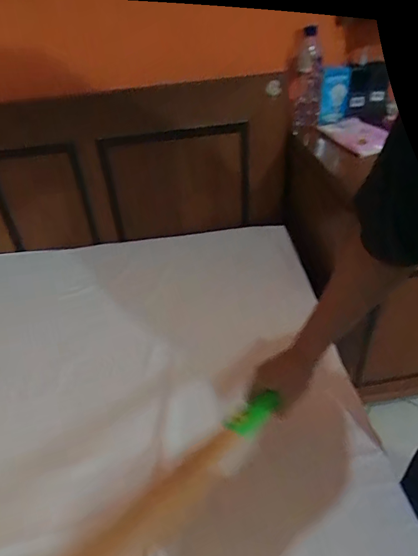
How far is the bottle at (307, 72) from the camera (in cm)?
105.5
